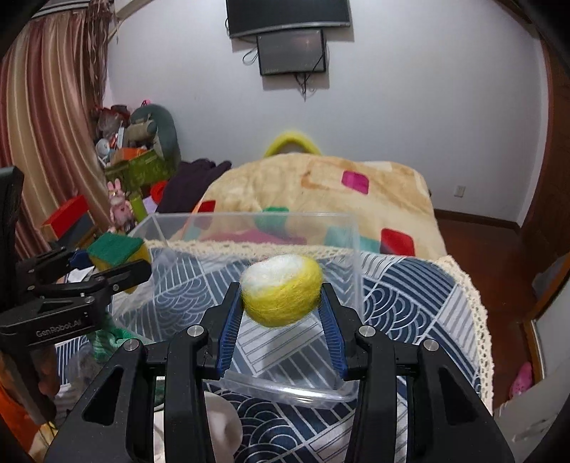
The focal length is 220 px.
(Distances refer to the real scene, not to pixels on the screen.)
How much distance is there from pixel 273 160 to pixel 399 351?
706 mm

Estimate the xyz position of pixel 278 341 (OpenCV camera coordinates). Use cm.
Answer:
(0.0, 9.1, 17.8)

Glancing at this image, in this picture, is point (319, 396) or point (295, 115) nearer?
point (319, 396)

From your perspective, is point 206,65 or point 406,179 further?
point 206,65

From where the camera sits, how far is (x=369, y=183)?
0.609m

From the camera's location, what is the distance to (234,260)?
27.7 cm

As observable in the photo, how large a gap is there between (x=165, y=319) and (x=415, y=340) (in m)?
0.244

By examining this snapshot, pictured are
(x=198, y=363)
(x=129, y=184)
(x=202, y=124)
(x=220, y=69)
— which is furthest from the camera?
(x=202, y=124)

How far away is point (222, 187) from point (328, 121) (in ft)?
3.057

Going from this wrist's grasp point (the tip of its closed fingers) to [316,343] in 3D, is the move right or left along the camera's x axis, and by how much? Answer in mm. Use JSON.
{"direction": "right", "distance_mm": 31}

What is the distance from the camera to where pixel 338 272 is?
0.761 feet

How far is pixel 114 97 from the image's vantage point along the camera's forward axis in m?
1.301

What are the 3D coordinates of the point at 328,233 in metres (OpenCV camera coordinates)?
(0.050, -0.003, 0.217)

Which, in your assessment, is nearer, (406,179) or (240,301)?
(240,301)

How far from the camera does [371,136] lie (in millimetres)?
1203

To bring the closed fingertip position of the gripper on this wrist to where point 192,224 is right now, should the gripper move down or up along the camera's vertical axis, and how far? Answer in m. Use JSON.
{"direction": "up", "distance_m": 0.051}

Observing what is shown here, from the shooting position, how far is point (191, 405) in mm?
42

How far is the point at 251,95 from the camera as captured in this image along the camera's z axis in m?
1.212

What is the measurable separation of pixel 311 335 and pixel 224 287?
0.113 m

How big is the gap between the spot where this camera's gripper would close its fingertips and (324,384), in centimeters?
8.6

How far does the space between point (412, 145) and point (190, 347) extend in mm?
1542

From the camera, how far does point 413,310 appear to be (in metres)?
0.158

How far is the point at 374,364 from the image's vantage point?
57 mm

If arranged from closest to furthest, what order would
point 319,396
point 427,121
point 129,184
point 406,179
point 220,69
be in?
point 319,396, point 406,179, point 427,121, point 220,69, point 129,184

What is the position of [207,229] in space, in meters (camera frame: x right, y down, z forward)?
(-0.084, -0.009, 0.252)

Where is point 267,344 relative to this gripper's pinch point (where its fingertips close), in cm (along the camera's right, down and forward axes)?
(-1.1, 5.8, 4.8)

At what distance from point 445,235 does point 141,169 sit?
2185mm
